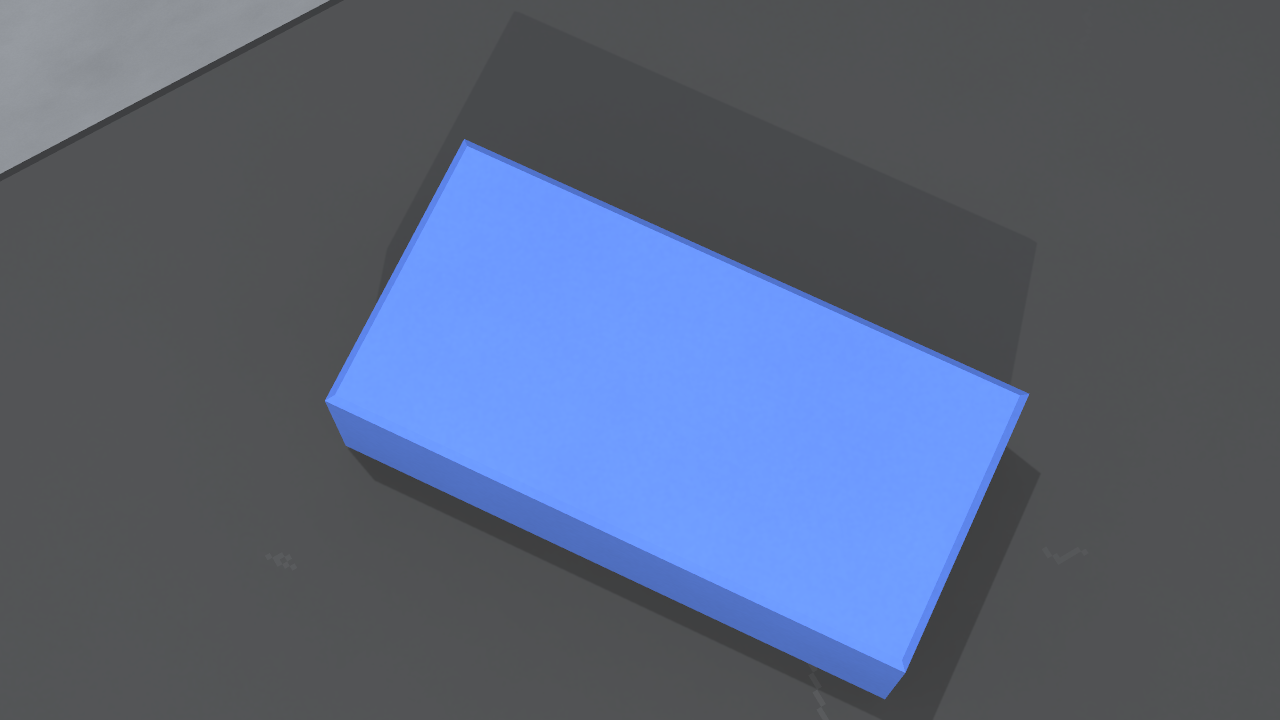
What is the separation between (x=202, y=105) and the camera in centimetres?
33.5

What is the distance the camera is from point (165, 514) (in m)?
0.318

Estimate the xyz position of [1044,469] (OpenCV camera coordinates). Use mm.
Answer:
(56, 15, 321)

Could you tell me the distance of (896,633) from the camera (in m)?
0.289

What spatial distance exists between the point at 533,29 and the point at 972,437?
0.092 metres

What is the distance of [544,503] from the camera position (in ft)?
0.965

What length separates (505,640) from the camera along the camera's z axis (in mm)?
314

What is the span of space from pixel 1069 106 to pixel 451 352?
100 millimetres

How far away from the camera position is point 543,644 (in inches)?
12.35

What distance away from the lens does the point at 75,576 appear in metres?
0.316

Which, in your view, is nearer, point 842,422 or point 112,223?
point 842,422

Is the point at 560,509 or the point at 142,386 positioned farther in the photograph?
the point at 142,386

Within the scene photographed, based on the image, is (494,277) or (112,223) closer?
(494,277)

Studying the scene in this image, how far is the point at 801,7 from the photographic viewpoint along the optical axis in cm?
34.0

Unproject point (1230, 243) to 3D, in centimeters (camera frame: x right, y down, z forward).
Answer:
(8.3, -1.6, 33.0)

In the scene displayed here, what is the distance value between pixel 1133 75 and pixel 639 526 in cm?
10.5

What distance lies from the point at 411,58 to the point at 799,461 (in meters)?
0.088

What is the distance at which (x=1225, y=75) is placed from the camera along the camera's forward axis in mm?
337

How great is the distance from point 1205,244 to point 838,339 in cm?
6.4

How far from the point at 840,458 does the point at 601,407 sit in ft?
0.101

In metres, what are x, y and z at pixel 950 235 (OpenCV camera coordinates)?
(0.044, -0.018, 0.330)
